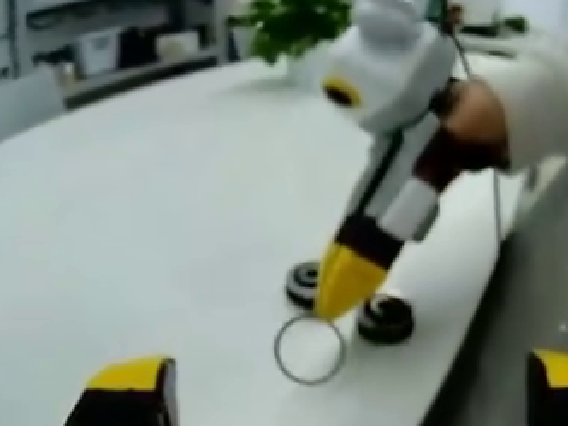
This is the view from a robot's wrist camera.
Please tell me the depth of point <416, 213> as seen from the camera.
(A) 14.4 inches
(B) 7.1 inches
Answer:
B
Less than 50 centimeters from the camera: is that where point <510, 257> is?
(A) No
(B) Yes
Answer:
B
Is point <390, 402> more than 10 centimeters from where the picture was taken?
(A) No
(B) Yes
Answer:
B
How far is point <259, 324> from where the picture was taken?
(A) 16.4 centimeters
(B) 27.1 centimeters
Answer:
B
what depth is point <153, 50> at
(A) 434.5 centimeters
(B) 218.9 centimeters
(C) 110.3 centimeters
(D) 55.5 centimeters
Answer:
B
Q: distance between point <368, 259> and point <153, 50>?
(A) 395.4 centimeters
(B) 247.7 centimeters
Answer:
B
